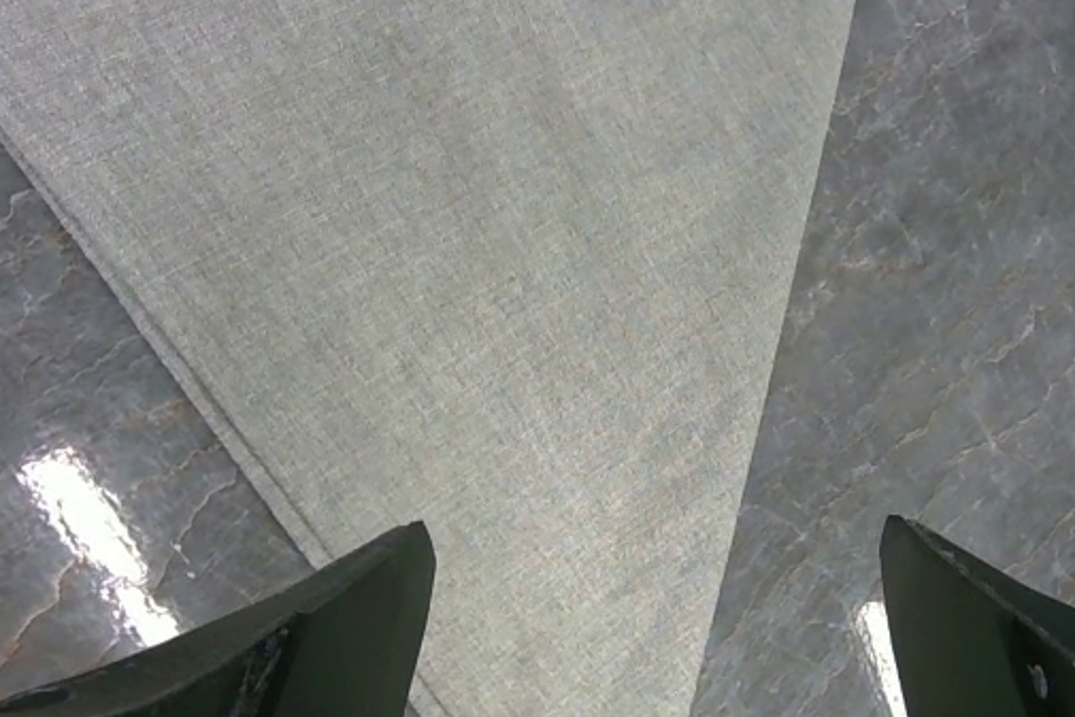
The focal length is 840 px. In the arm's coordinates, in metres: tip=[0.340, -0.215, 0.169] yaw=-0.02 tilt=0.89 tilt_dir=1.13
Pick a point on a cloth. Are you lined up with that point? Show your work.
Cloth: at (445, 196)
Going straight down, the gripper lands at: (452, 454)
Gap right in the image ≈ -0.001 m
Gap up in the image ≈ 0.086 m
Image right, in the arm's axes = (cos(yaw), sin(yaw)) = (cos(-0.02), sin(-0.02)) = (1.000, -0.020)
Image up, in the arm's axes = (-sin(yaw), cos(yaw)) = (0.020, 1.000)
Move = gap right × image right + gap up × image up = -0.001 × (1.000, -0.020) + 0.086 × (0.020, 1.000) = (0.001, 0.086) m
Target = tip + move = (0.340, -0.215) + (0.001, 0.086) = (0.341, -0.129) m
Length of the move = √(0.001² + 0.086²) = 0.086 m
Lined up (within 0.02 m)? 0.086 ≥ 0.02, so no
